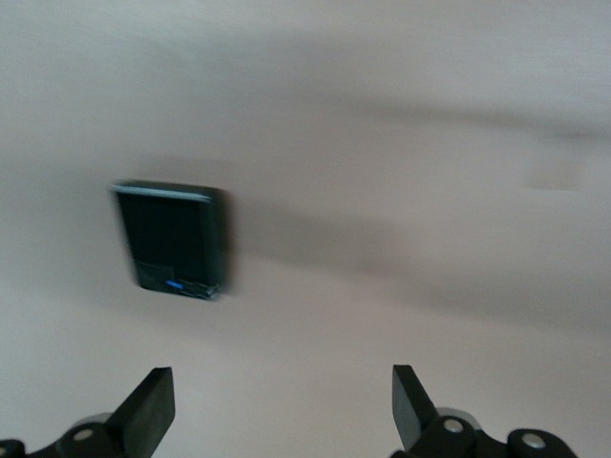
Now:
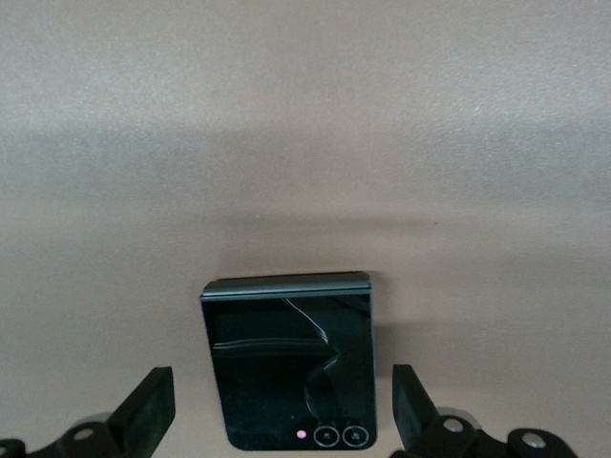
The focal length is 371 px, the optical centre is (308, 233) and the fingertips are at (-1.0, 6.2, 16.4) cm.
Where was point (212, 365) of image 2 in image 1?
[126, 234]
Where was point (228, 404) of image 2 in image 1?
[135, 259]
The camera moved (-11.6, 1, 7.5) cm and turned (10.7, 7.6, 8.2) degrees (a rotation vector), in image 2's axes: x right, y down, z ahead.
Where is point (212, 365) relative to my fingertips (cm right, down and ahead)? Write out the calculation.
In image 1: (126, 234)
Lens distortion: small
Without the rotation = (126, 234) rotated by (-10.7, -7.6, -8.2) degrees = (62, 340)
Shift in x = 62 - 212 = -150 px
Pixels from centre = 62 - 308 = -246 px
Depth = (focal length * move right - pixels from centre * move ahead) / shift = (371 * (-11.6) - (-246) * 7.5) / (-150) = (-4303.6 - (-1845)) / (-150) = -2458.6 / (-150) = 16.4 cm
Right of the camera = (x - centre x) * depth / focal length = (212 - 308) * 16.4 / 371 = -4.2 cm
Down from the camera = (y - centre y) * depth / focal length = (365 - 233) * 16.4 / 371 = 5.8 cm
From the fingertips = (right, down, depth) - fingertips = (-4.2, 5.8, 16.4) - (-1.0, 6.2, 16.4) = (-3.2, -0.4, 0.0) cm
Is that point where the fingertips would close? maybe
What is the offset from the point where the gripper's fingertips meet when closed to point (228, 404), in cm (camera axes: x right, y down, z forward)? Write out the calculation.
In image 1: (135, 259)
Lens distortion: small
Without the rotation = (135, 259) rotated by (-10.7, -7.6, -8.2) degrees = (74, 367)
Shift in x = 74 - 228 = -154 px
Pixels from centre = 74 - 308 = -234 px
Depth = (focal length * move right - pixels from centre * move ahead) / shift = (371 * (-11.6) - (-234) * 7.5) / (-154) = (-4303.6 - (-1755)) / (-154) = -2548.6 / (-154) = 16.5 cm
Right of the camera = (x - centre x) * depth / focal length = (228 - 308) * 16.5 / 371 = -3.6 cm
Down from the camera = (y - centre y) * depth / focal length = (404 - 233) * 16.5 / 371 = 7.6 cm
From the fingertips = (right, down, depth) - fingertips = (-3.6, 7.6, 16.5) - (-1.0, 6.2, 16.4) = (-2.6, 1.4, 0.1) cm
Is that point where the fingertips would close? maybe
